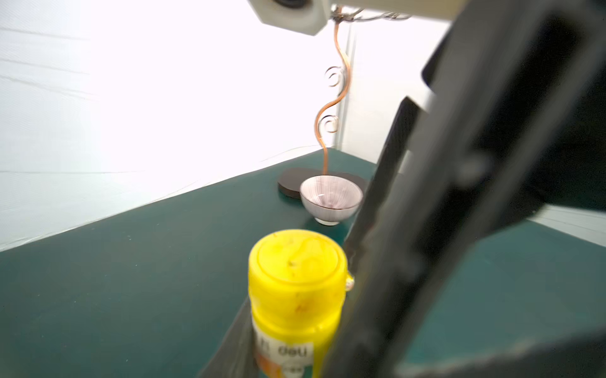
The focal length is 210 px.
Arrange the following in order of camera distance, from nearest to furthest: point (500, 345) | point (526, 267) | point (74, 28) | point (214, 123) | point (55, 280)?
1. point (500, 345)
2. point (55, 280)
3. point (74, 28)
4. point (526, 267)
5. point (214, 123)

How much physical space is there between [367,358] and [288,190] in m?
0.40

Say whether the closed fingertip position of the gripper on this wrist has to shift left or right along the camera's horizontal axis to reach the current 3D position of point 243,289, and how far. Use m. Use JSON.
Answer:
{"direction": "left", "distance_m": 0.073}

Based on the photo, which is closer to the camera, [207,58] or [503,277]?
[503,277]

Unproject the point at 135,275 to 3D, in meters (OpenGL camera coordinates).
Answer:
(-0.218, -0.116, -0.281)

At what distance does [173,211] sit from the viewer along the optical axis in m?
0.40

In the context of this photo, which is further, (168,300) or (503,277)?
(503,277)

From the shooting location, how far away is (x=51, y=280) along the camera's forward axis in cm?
26.7

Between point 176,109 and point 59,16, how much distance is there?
0.555 feet

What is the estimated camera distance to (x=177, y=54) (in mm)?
378

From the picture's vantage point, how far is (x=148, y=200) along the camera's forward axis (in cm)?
42.5

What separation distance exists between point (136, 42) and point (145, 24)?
3.1cm

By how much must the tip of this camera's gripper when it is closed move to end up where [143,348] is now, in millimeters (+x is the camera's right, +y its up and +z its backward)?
(-157, -106, -117)

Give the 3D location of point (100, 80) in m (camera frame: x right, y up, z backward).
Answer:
(-0.305, 0.147, -0.324)

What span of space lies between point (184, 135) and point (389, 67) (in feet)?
1.85

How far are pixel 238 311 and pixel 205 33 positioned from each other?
0.44 m

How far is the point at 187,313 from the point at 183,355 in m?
0.04

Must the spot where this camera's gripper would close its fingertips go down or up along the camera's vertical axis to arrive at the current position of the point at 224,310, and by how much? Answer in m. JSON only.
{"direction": "down", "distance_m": 0.091}

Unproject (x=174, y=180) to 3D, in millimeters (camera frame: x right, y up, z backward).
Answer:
(-265, 6, -447)

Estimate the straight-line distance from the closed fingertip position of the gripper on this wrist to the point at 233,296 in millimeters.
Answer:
205

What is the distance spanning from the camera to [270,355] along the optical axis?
0.06 metres

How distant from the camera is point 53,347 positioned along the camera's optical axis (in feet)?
0.68

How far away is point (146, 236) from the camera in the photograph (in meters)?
0.34

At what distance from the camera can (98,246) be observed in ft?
1.04

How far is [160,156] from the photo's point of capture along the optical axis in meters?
0.42

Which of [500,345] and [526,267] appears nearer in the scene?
[500,345]

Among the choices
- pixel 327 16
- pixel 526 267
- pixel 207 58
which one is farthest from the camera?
pixel 207 58
